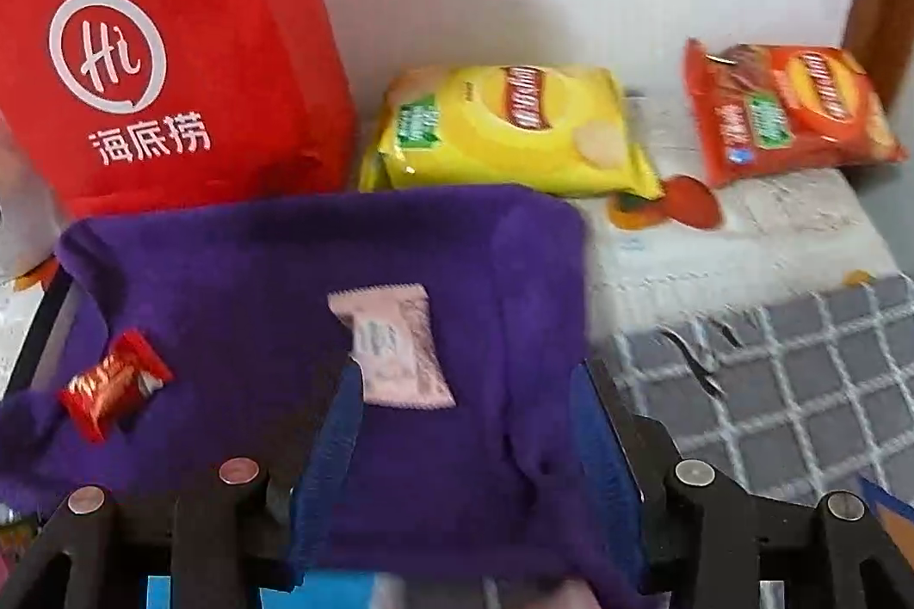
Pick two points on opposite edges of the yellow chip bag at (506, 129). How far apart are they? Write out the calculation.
Real span ≈ 16.2 cm
Endpoints: (382, 127), (628, 132)
Apparent span = √((628 − 382)² + (132 − 127)²) = 246 px
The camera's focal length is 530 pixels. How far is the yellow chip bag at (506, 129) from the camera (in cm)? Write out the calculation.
Depth = focal length × real span / apparent span = 530 × 16.2 / 246 = 34.9 cm
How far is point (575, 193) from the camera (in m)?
0.34
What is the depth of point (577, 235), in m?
0.30
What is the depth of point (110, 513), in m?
0.06
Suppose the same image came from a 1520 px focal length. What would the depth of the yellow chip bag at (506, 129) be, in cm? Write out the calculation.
Depth = focal length × real span / apparent span = 1520 × 16.2 / 246 = 100.1 cm
